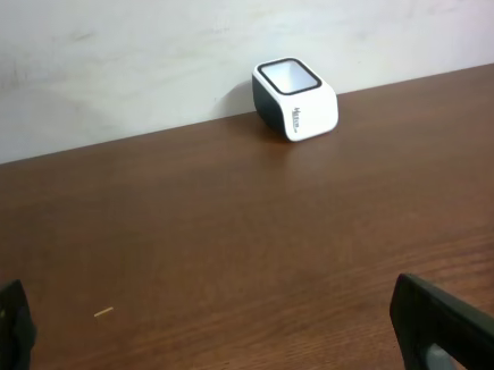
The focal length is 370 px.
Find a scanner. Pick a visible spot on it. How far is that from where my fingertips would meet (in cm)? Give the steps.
Where the fingertips would meet: pixel (209, 297), depth ≈ 9.5 cm
Scanner: pixel (294, 100), depth ≈ 51.6 cm
Ahead = object depth − fingertip depth = 51.6 − 9.5 = 42.1 cm
Right of the fingertips ≈ 11.5 cm
Down from the fingertips ≈ -12.6 cm
Distance = √(ahead² + right² + down²) = √(42.1² + 11.5² + (-12.6)²) = 45.4 cm
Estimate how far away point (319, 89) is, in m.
0.532
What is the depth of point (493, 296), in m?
0.278
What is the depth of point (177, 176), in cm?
50.0
